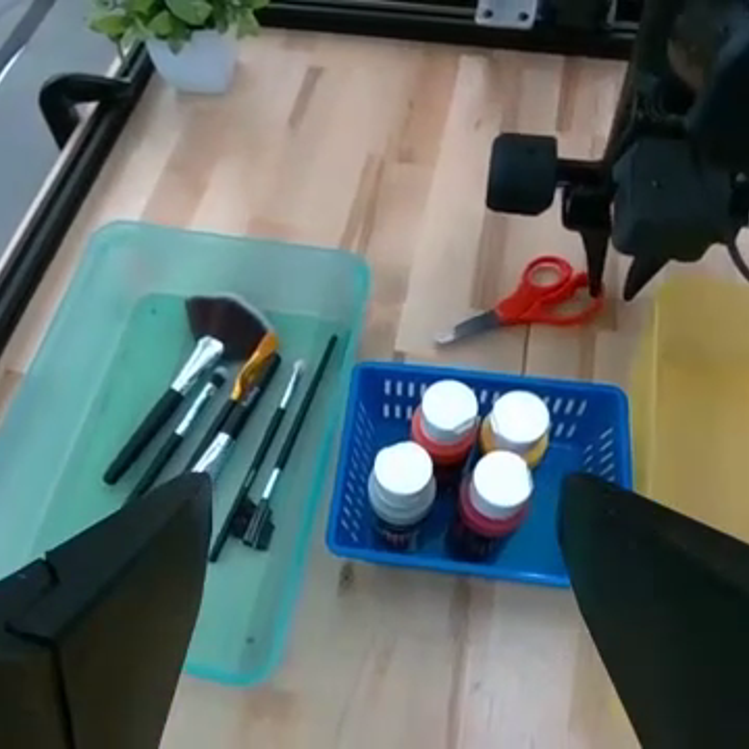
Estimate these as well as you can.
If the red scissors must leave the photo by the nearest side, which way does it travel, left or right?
Right.
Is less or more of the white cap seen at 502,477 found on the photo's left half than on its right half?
Less.
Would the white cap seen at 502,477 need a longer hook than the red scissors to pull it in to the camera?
No.
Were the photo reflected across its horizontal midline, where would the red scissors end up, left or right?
Right.
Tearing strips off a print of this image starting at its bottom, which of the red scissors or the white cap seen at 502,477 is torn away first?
The white cap.
